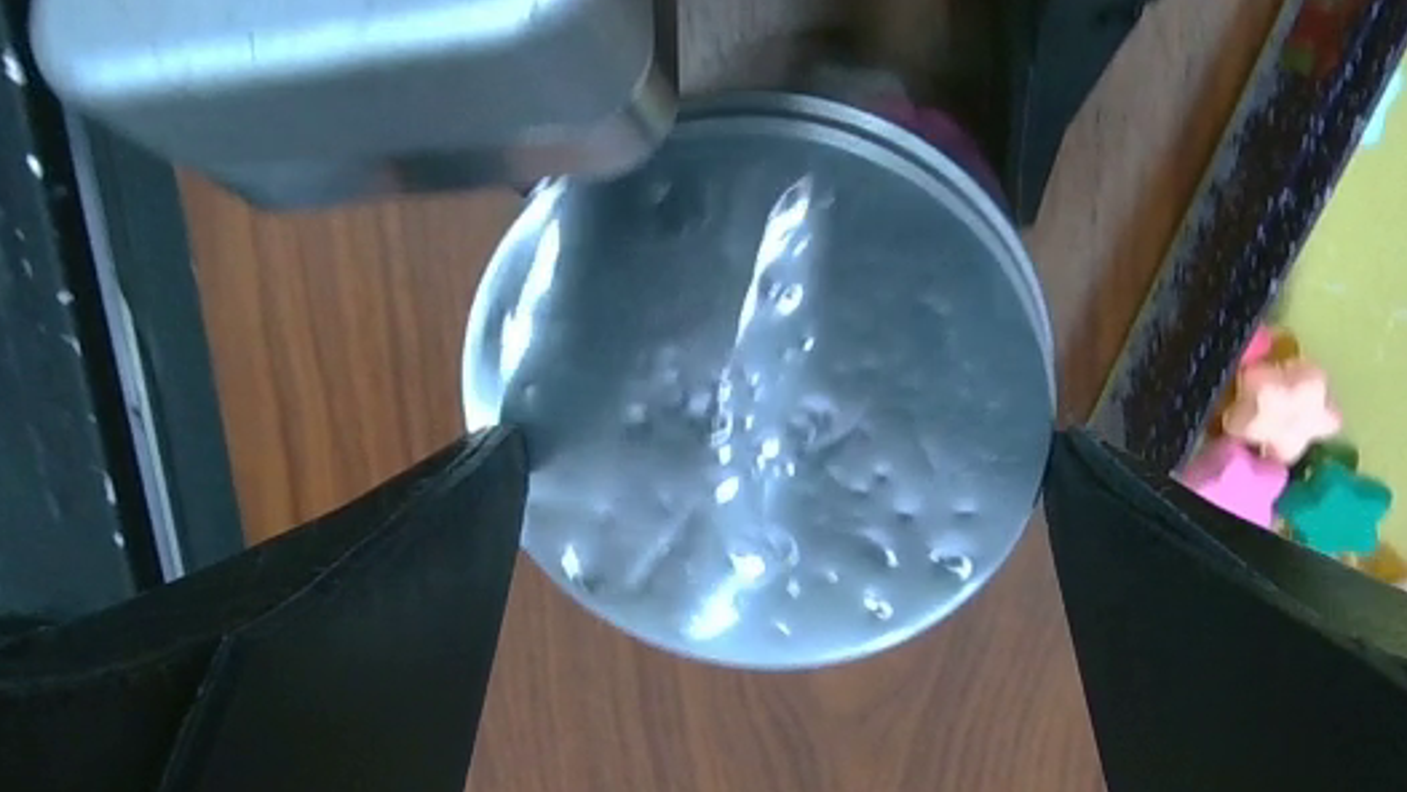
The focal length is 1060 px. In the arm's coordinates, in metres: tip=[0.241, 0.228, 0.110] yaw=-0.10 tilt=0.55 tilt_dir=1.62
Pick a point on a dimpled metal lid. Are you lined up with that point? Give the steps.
Dimpled metal lid: pixel (761, 346)
Where the gripper would land: (776, 446)
Gap right in the picture ≈ -0.002 m
Gap up in the picture ≈ 0.015 m
Picture right, in the arm's axes = (cos(yaw), sin(yaw)) = (cos(-0.10), sin(-0.10)) = (0.995, -0.100)
Picture up, in the arm's axes = (-sin(yaw), cos(yaw)) = (0.100, 0.995)
Move = gap right × picture right + gap up × picture up = -0.002 × (0.995, -0.100) + 0.015 × (0.100, 0.995) = (0.000, 0.015) m
New position = tip + move = (0.241, 0.228) + (0.000, 0.015) = (0.241, 0.243) m
Distance to move = √(0.000² + 0.015²) = 0.015 m
Lined up (within 0.02 m)? 0.015 < 0.02, so yes
